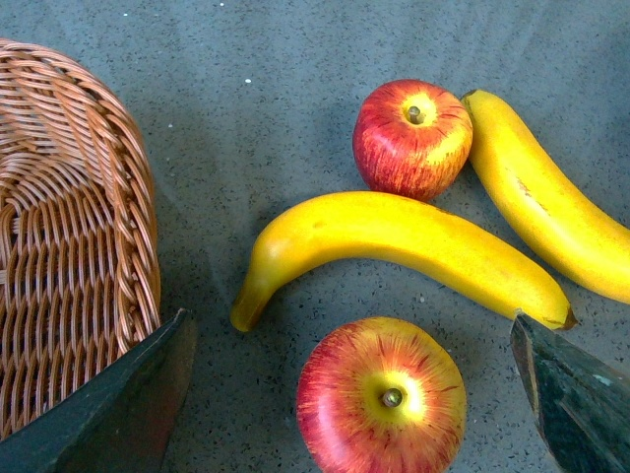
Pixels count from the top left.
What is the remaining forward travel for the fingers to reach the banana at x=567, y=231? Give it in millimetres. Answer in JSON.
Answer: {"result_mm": 119}
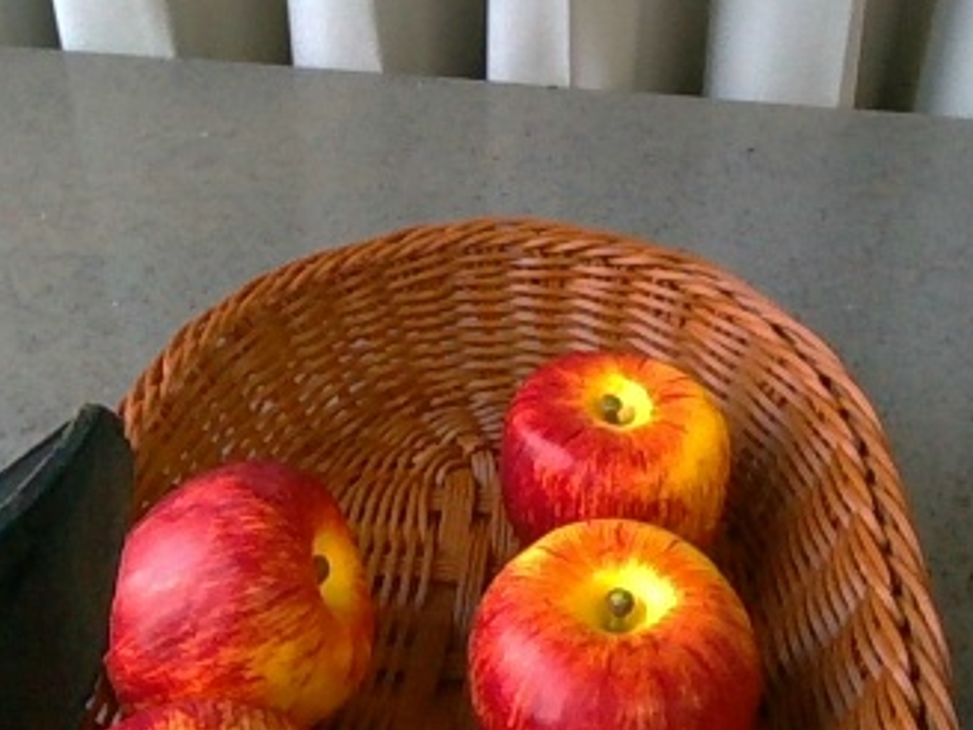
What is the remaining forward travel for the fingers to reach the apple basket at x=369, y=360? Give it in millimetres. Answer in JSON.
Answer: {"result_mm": 271}
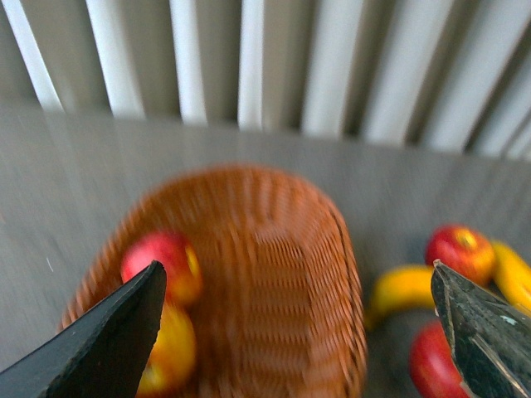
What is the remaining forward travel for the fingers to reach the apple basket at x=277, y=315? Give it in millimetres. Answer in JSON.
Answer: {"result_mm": 129}
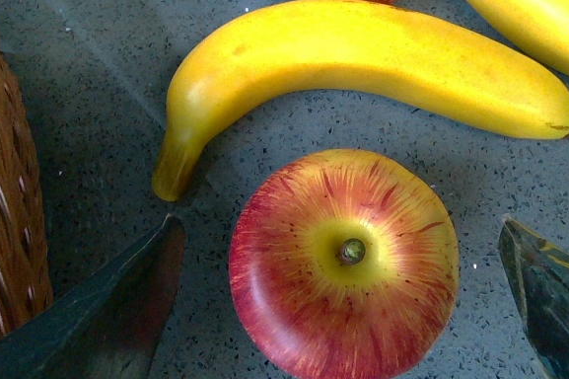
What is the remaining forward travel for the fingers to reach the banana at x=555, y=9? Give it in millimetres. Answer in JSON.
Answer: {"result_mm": 104}
